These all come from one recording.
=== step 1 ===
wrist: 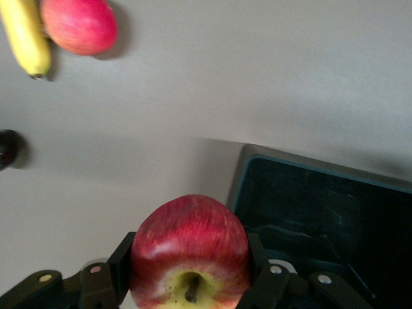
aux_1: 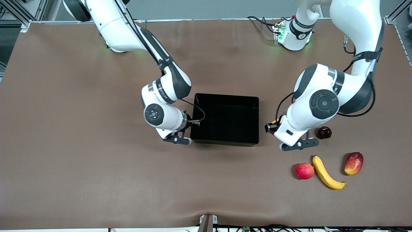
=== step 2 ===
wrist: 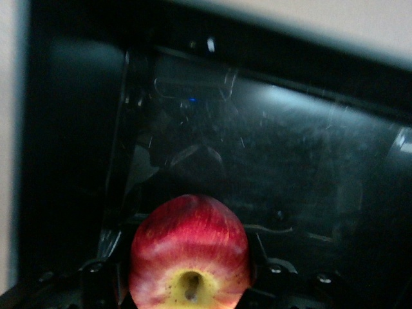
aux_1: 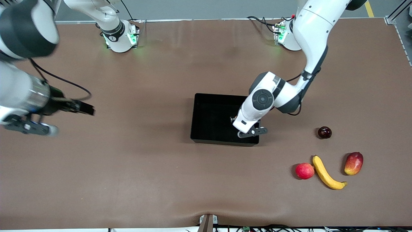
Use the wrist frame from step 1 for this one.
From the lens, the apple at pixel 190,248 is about 12 centimetres away.
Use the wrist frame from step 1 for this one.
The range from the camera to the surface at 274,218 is 40 centimetres.
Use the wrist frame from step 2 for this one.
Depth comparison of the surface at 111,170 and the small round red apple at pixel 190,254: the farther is the surface at 111,170.
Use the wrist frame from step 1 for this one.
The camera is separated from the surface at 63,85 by 36 centimetres.
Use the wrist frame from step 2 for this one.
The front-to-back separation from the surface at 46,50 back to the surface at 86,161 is 6 centimetres.
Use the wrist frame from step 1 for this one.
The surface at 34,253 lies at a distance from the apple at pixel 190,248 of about 45 centimetres.
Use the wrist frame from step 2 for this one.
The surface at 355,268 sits 24 centimetres from the camera.
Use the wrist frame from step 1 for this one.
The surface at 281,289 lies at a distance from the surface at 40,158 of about 42 centimetres.
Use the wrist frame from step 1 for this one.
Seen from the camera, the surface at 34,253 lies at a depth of 44 centimetres.
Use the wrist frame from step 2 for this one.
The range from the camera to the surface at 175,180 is 21 centimetres.
